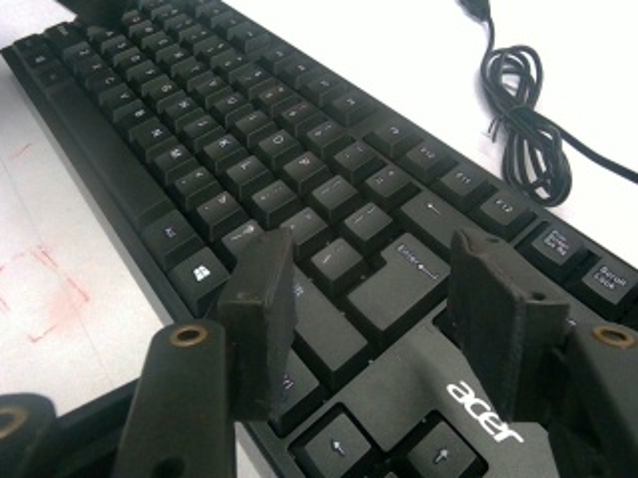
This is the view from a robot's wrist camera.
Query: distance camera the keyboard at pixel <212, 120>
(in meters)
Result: ~0.198 m
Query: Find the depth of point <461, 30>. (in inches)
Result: ~10.8 in
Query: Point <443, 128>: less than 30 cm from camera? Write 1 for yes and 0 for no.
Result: 1
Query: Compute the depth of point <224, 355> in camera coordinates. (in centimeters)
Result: ~6.7 cm
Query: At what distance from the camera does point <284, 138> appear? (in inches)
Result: ~7.3 in
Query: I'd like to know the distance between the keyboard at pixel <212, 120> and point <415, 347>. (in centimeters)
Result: ~13.5 cm
